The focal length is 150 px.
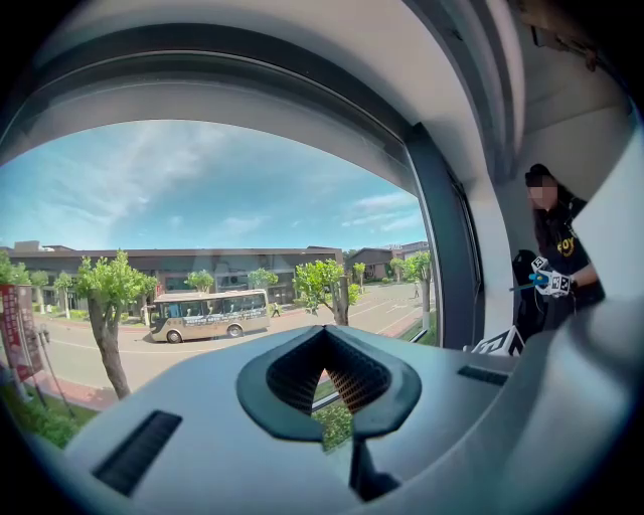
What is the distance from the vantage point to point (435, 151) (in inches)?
18.81

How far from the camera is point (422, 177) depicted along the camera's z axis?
52.4 centimetres

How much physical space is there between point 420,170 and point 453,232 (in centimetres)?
29.3

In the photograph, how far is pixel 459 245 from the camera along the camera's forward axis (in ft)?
1.48

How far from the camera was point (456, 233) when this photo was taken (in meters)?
0.46

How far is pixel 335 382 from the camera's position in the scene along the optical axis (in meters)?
0.09

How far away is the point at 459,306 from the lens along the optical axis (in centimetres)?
44.6

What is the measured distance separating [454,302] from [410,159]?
0.62m

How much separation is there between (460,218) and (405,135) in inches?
17.38

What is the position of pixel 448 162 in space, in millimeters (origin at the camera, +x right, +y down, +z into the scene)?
(820, -596, 715)

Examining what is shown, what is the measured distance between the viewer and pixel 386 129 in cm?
49.8

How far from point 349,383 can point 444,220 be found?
2.119 ft

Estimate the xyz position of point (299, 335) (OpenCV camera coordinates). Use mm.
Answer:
(-14, 51, 89)

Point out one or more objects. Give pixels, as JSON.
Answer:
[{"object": "person", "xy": [558, 252]}]

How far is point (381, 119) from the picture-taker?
0.46 metres
